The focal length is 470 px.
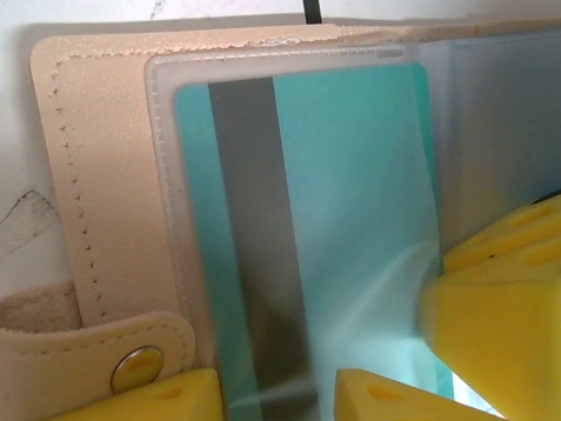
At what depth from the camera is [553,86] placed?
0.122 metres

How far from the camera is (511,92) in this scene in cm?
11.6

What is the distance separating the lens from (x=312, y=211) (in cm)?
9.4

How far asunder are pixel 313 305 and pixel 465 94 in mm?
60

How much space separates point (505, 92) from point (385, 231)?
0.048m

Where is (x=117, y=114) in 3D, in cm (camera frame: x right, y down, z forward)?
(-2.9, -1.7, 8.2)

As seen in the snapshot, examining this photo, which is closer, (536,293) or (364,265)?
(536,293)

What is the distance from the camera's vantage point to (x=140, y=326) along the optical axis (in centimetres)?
7.6

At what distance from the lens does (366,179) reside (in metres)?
0.099

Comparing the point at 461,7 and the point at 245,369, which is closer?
the point at 245,369

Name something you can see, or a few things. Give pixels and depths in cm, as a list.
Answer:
- card holder [94,171]: 8.1 cm
- teal credit card [353,206]: 9.8 cm

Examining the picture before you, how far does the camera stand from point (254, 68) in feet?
0.296

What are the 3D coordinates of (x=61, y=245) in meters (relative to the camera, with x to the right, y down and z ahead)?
(-0.039, 0.006, 0.081)

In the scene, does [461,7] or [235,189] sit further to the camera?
[461,7]

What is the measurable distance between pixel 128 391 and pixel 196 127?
4.8cm

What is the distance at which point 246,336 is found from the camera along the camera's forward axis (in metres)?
0.090

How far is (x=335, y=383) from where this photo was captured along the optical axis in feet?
0.307

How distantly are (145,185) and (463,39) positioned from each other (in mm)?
81
